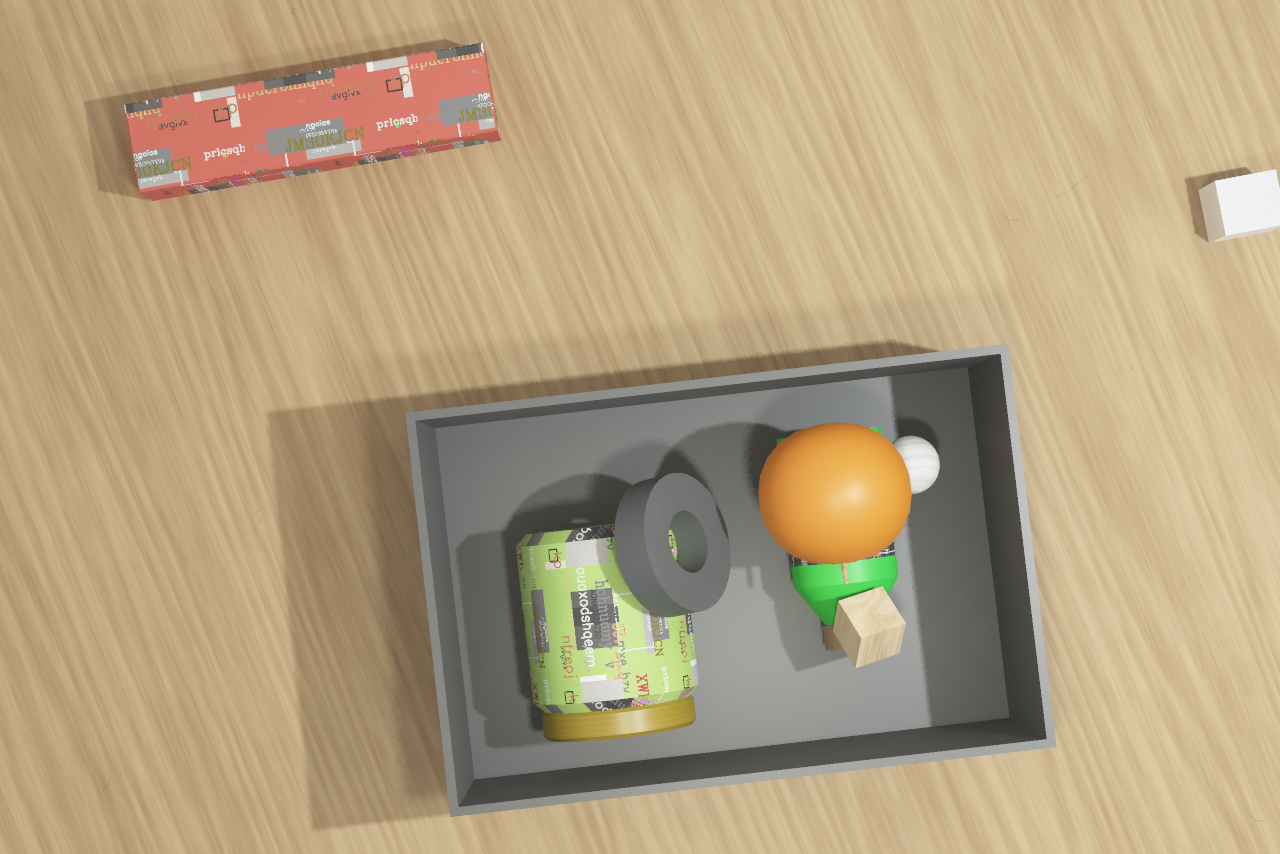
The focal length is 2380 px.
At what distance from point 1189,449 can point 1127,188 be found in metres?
0.146

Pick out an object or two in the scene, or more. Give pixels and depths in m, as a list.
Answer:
- cube (869, 627): 1.212 m

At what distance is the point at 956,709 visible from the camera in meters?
1.287

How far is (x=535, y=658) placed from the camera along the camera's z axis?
1225 millimetres

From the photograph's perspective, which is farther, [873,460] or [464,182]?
[464,182]

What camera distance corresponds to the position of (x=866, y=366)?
46.30 inches

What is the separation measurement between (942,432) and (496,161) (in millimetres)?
284

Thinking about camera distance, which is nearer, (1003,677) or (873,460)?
(873,460)

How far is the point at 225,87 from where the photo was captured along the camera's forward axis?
1.264 metres

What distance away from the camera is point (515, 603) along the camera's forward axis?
128.9cm

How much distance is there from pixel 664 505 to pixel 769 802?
0.198 meters

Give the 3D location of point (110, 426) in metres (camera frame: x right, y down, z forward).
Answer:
(-0.288, 0.000, 1.294)

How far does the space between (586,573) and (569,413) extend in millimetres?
121

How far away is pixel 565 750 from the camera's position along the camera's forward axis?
50.64 inches

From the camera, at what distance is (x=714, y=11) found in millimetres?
1302

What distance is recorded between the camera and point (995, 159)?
1.300 meters

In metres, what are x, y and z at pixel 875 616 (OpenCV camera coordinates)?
(0.120, 0.097, 1.217)
